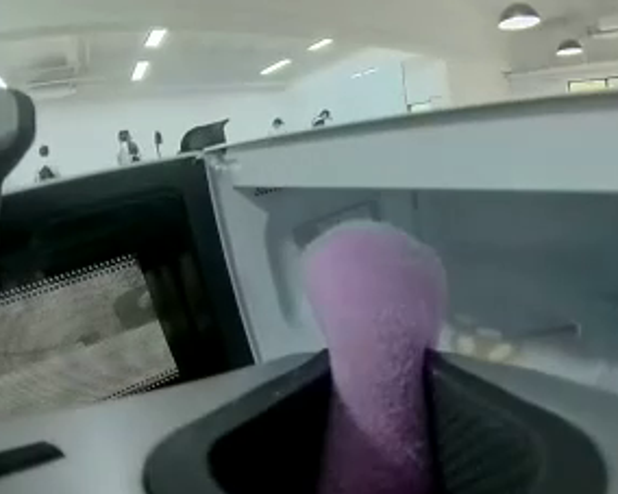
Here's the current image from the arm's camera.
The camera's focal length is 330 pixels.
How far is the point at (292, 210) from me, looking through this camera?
~31.5 cm

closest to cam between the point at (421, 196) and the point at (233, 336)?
the point at (233, 336)

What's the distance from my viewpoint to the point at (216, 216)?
~26.6 cm

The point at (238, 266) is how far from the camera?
~28.6 cm

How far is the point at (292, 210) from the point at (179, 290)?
~12.3 cm

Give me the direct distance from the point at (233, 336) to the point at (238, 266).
~6.6 cm

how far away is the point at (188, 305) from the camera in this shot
~27.5 cm

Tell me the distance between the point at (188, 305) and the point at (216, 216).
~7.8 cm

